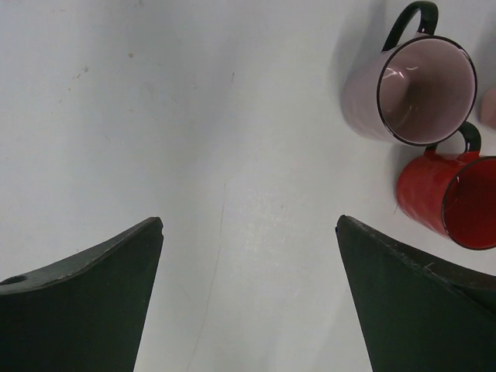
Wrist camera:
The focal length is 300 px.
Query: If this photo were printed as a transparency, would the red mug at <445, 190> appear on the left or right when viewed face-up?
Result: right
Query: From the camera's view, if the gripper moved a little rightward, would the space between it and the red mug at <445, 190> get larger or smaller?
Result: smaller
